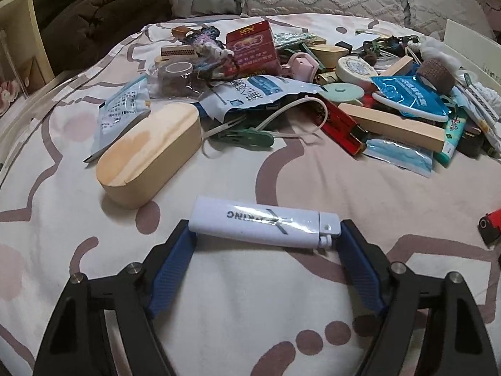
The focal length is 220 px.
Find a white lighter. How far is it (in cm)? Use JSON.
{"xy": [264, 222], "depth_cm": 10.0}
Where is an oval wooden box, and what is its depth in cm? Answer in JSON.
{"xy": [148, 154], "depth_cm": 11.3}
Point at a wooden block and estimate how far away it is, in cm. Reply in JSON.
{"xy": [391, 126], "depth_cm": 14.4}
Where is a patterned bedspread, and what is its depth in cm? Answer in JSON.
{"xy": [266, 322], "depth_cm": 7.4}
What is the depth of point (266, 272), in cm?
9.0
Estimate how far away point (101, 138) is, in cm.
13.8
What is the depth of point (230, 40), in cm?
22.3
